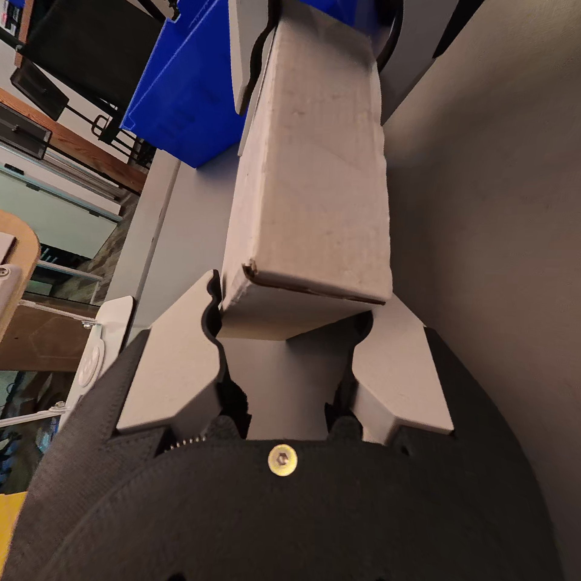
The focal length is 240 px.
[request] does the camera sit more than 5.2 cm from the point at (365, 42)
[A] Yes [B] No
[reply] [A]
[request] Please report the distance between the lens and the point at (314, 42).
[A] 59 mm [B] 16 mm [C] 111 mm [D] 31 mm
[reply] [C]
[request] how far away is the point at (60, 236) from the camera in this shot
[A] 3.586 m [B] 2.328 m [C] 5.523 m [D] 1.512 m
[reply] [A]
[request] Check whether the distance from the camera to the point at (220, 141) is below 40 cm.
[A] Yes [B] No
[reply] [A]
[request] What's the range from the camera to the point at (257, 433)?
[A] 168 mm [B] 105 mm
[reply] [A]
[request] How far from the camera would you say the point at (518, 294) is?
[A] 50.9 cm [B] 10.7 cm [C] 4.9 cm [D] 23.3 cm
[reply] [B]
